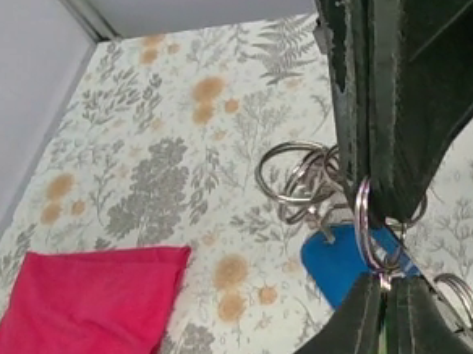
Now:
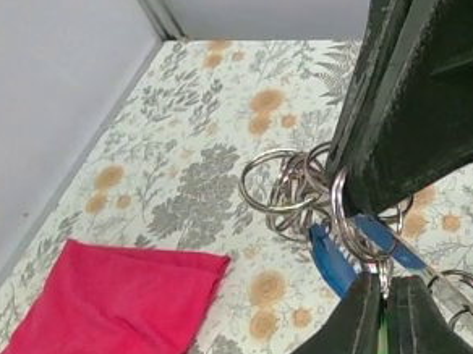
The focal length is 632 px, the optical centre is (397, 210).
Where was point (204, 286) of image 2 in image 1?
[169, 279]
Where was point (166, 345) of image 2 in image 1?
[137, 340]
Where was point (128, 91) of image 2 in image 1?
[68, 98]
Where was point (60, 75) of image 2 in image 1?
out of view
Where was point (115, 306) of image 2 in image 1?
[83, 310]
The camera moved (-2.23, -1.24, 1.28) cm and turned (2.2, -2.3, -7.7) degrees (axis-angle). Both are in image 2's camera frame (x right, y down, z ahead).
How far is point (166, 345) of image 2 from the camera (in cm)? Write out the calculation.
Match in image 1: (137, 340)
Lens distortion: small
Without the rotation = (137, 340) rotated by (-2.2, 2.3, 7.7) degrees = (148, 329)
Parallax in x = 148 − 166 = -18 px
Pixels from centre = 148 − 397 = -249 px
Depth = (focal length × move right − pixels from centre × move ahead) ÷ parallax = (632 × (-2.23) − (-249) × 1.28) ÷ (-18) = (-1409.36 − (-318.72)) ÷ (-18) = -1090.64 ÷ (-18) = 60.6 cm
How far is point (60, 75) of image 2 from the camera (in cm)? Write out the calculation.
Match in image 1: out of view, so can't triangulate
Depth by eye ≈ 81.3 cm
